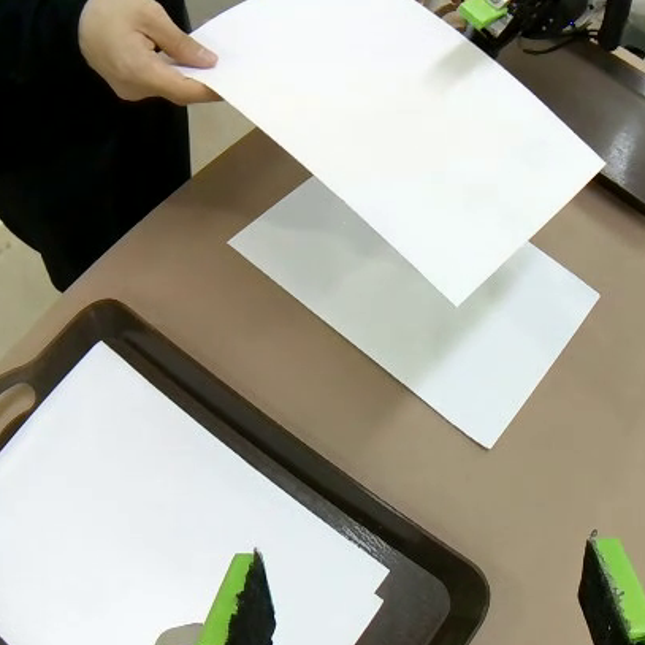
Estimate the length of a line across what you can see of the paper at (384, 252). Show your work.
Physical span ~ 29.4 cm
Edges: (298, 188), (544, 373)
Span in the image = sqrt((544 - 298)**2 + (373 - 188)**2) = 308 px
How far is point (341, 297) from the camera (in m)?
0.492
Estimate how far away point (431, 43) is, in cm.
40.5
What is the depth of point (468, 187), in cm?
38.9
